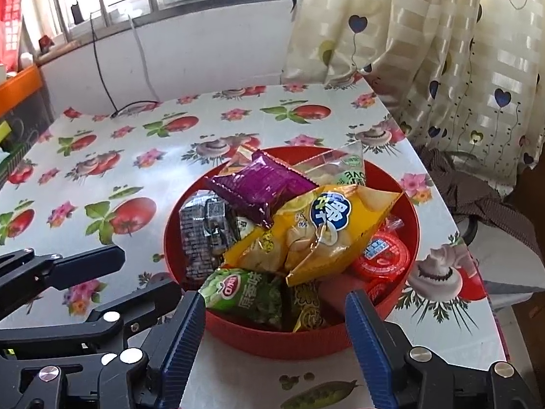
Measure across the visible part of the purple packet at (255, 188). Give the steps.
Physical size ≈ 5.4 cm
Edges: (235, 213), (279, 161)
Size in the image = √((279 − 235)² + (213 − 161)²) = 68 px
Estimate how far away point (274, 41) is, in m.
0.607
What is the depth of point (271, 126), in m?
0.482
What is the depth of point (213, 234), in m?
0.234
